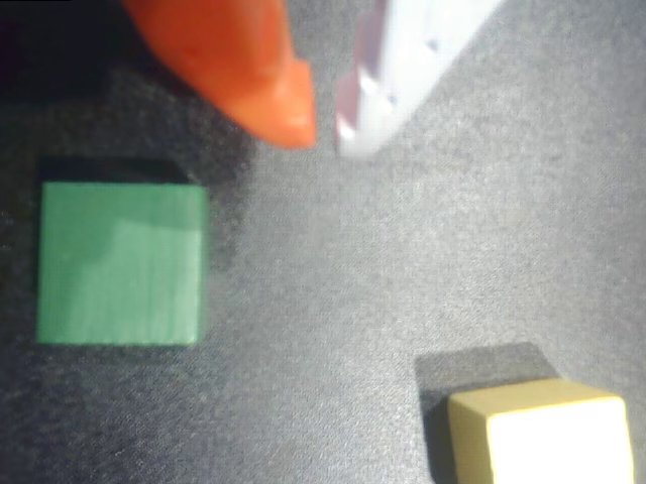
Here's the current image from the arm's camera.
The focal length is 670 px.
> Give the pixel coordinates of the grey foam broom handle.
I don't see the grey foam broom handle anywhere in the frame.
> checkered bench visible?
No.
